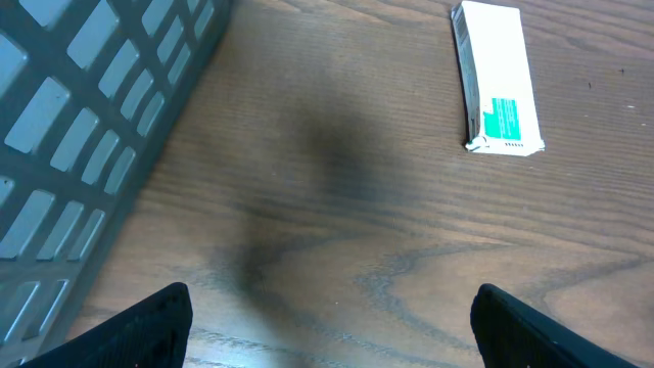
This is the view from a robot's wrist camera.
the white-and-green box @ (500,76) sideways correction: right 0.128 metres
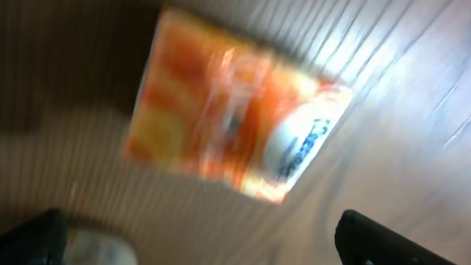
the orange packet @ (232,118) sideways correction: right 0.012 metres
